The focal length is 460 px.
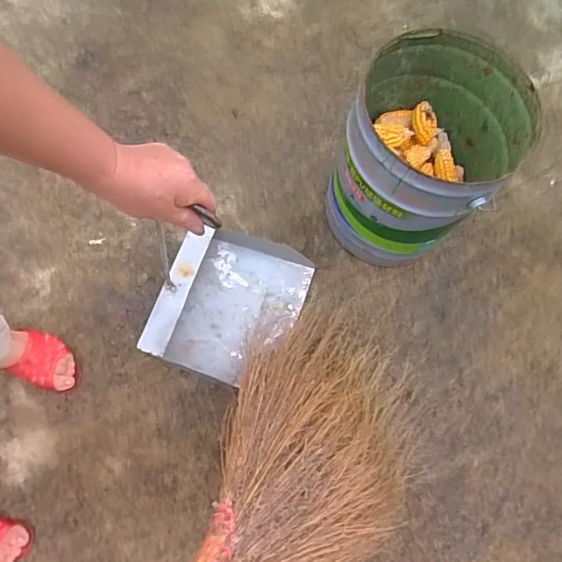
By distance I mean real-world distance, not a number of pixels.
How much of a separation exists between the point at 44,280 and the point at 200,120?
500 millimetres

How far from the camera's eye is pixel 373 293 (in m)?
0.96

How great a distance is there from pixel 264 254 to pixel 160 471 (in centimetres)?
46.3

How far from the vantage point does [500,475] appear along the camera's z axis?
2.857 feet

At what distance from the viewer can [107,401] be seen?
2.880ft

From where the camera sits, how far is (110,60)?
111.9cm

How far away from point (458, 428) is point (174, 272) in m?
0.62

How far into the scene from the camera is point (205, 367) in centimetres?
89.9

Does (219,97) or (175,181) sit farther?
(219,97)

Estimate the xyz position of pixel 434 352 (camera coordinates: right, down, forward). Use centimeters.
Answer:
(31.2, 14.5, 93.5)

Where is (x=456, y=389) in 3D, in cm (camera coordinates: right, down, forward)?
(34.9, 21.5, 91.1)

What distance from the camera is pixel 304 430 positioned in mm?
740

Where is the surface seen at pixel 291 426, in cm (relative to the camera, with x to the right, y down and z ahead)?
(1.7, 23.3, 73.2)

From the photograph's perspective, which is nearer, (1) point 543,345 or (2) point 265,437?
(2) point 265,437

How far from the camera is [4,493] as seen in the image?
0.81 meters

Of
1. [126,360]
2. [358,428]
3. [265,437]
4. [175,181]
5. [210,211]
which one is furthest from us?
[126,360]

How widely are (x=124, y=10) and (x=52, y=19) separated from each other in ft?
0.57

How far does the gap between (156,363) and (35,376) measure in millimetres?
215

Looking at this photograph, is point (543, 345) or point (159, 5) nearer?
point (543, 345)

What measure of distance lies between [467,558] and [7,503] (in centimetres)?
82.3

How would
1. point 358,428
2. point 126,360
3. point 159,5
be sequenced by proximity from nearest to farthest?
point 358,428 < point 126,360 < point 159,5

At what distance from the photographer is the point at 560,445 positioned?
900 millimetres

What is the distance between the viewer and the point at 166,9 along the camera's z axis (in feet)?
3.79
